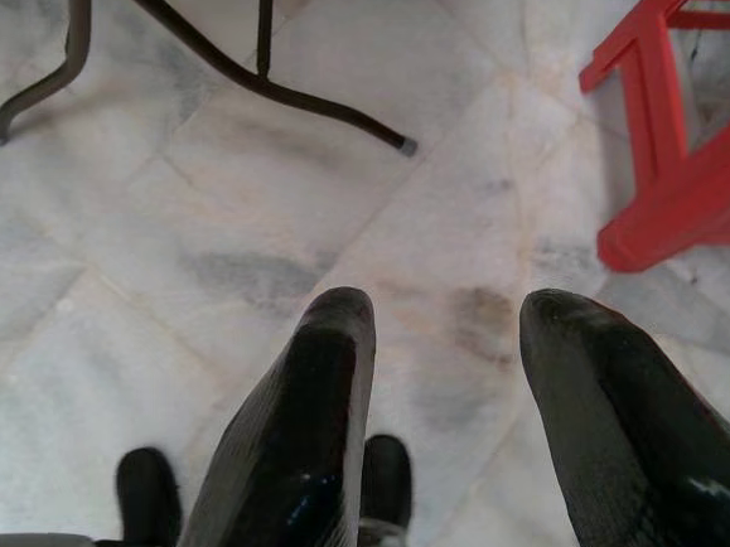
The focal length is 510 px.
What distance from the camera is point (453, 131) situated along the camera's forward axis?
2.606 ft

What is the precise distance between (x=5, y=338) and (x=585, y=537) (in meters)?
0.831

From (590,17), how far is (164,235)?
788 mm

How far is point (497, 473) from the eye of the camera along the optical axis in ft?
2.166

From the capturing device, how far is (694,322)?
71.5cm

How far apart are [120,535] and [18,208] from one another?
0.493 m

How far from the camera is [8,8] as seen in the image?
880 millimetres

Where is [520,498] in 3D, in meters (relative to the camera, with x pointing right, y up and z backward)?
(0.201, -0.291, -0.653)

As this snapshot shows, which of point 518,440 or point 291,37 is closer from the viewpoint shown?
point 518,440

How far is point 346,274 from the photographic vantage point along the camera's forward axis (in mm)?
731

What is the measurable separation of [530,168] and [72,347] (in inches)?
28.17

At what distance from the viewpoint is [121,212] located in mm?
757

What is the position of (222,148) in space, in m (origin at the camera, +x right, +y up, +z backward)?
(-0.220, 0.194, -0.783)

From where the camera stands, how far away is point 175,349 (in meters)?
0.702

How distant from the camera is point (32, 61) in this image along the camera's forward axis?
0.846 m

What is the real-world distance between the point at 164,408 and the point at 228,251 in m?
0.232

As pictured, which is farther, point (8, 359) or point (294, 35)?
point (294, 35)

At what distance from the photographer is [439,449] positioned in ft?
2.192

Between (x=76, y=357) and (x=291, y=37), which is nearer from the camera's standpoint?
(x=76, y=357)

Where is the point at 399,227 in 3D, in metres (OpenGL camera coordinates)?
(0.051, 0.068, -0.751)

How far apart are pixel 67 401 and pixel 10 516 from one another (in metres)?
0.148
